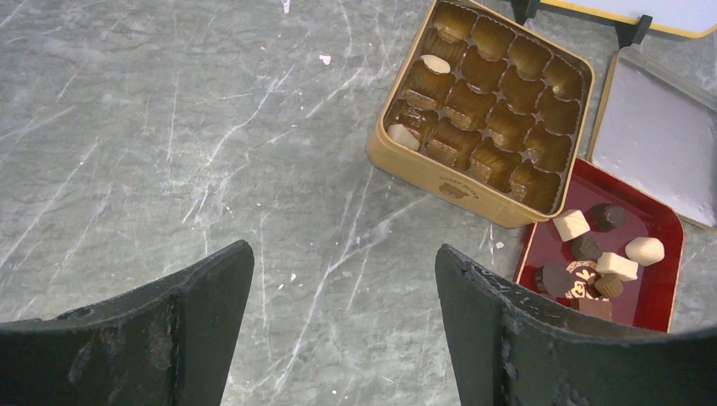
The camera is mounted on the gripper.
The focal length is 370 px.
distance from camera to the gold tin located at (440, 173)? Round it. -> 0.32 metres
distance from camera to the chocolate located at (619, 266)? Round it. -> 0.37 metres
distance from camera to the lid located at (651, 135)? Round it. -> 0.44 metres
